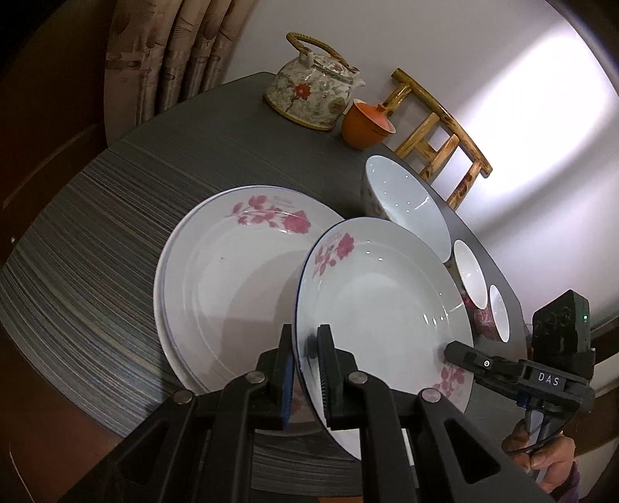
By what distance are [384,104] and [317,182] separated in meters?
0.42

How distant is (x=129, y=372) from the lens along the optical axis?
4.27 inches

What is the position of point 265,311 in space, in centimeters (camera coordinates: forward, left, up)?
(15.7, 2.7, -3.0)

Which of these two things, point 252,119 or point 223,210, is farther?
point 252,119

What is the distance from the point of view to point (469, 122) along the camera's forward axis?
1.533 ft

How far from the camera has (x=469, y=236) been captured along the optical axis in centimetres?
52.5

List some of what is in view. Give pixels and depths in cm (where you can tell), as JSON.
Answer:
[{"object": "dark striped table", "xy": [96, 240]}, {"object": "orange cup", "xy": [366, 124], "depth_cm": 31.5}, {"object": "floral teapot", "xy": [309, 89], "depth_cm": 27.2}, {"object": "bamboo chair", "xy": [437, 131], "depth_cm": 51.5}, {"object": "large white bowl", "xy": [406, 201], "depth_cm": 30.2}]

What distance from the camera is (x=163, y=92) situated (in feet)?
1.49

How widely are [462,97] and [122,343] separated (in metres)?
0.83

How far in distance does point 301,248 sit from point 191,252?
0.09m

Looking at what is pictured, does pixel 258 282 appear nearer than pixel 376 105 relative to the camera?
Yes

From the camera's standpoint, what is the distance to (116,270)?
0.422 ft

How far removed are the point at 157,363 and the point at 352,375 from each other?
122 millimetres

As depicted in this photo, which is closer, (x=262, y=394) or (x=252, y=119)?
(x=262, y=394)

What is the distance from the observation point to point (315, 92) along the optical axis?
0.28 m

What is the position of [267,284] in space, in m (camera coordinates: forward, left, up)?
(0.166, 0.026, -0.013)

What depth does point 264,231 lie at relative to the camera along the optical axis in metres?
0.18

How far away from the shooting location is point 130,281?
132 millimetres
